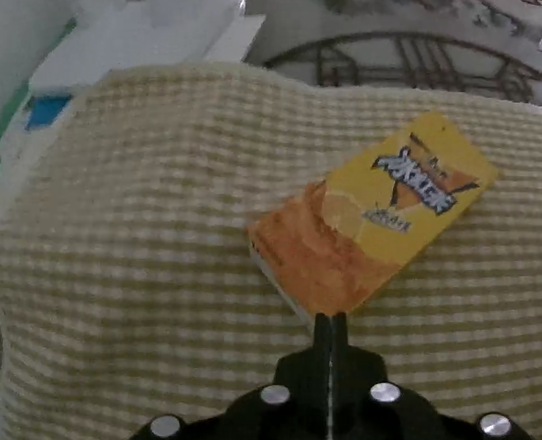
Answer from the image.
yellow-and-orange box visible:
true
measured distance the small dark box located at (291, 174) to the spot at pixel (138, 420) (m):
no small dark box visible
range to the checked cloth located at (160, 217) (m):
0.18
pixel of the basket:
not found
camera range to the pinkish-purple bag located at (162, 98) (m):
no pinkish-purple bag in this image
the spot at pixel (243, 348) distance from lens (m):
0.17
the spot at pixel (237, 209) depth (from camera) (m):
0.19
